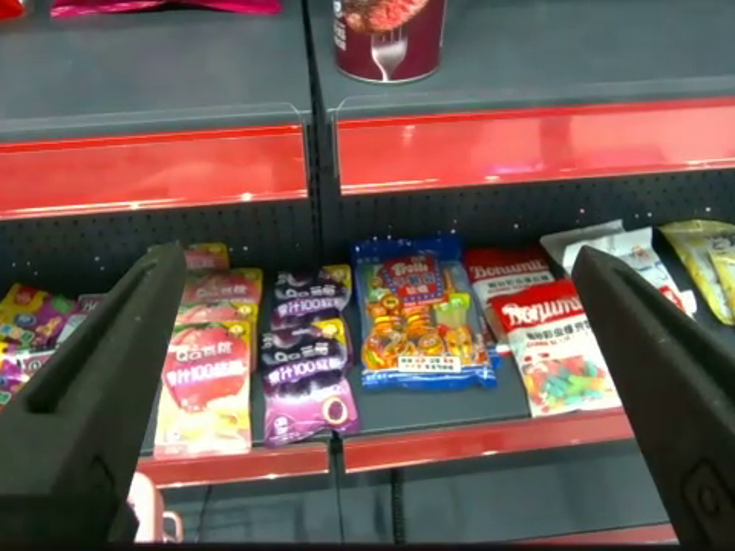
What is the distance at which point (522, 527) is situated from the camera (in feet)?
2.899

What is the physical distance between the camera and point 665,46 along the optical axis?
0.312 metres

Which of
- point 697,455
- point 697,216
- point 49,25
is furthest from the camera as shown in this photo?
point 697,216

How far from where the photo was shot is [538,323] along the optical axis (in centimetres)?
62.8

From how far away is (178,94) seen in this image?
27.1 centimetres

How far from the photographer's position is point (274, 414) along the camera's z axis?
1.847ft

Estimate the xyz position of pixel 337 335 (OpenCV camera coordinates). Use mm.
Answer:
(-39, 79, 634)

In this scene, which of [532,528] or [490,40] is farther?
[532,528]

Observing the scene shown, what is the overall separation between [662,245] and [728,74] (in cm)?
57.1

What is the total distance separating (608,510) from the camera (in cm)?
91.0

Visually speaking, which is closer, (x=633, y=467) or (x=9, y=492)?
(x=9, y=492)

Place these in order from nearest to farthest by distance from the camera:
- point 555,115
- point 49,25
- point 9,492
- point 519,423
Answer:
point 9,492 < point 555,115 < point 49,25 < point 519,423

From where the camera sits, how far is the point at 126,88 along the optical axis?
0.278 meters

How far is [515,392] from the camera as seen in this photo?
0.604 meters

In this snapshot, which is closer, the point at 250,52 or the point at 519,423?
the point at 250,52

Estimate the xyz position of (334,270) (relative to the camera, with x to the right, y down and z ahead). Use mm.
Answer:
(-47, -6, 698)

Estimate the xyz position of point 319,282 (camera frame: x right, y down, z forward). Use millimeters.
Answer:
(-67, 11, 687)

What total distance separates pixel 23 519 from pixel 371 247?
653mm

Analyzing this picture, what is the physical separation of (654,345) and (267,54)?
0.950ft

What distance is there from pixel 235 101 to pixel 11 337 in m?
0.587

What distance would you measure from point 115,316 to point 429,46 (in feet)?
0.792

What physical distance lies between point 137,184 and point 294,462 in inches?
15.80

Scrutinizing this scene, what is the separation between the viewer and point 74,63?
307 mm
